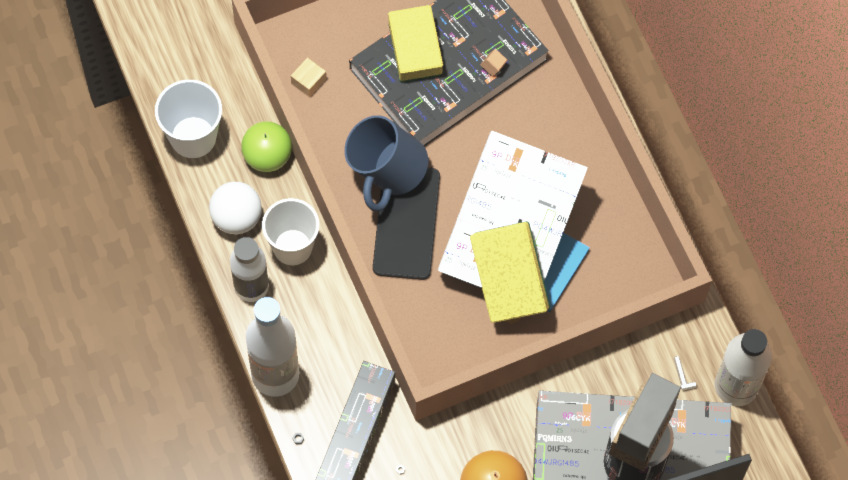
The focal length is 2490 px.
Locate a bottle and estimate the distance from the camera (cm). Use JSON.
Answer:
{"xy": [249, 270], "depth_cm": 305.1}

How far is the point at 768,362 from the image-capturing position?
2993mm

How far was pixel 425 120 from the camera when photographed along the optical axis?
3204 mm

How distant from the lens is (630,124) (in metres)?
3.16

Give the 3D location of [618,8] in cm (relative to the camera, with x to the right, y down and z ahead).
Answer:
(32.5, -38.6, 414.9)

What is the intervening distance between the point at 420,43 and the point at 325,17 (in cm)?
16.0

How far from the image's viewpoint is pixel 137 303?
394.1 cm

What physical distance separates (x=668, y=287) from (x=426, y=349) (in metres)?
0.31

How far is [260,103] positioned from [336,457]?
0.51 metres

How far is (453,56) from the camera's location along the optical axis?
3239 millimetres

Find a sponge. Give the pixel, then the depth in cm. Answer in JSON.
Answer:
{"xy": [415, 44], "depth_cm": 320.0}

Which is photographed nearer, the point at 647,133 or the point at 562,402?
the point at 562,402

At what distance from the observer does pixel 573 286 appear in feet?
10.34

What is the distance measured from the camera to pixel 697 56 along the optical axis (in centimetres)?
387.9

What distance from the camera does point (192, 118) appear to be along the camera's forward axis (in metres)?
3.23

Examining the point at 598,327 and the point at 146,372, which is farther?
the point at 146,372

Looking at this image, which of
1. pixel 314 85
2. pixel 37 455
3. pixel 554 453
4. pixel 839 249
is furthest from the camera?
pixel 37 455

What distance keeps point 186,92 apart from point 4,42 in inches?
40.01

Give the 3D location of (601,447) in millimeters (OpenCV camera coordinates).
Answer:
(215, 252, 3016)
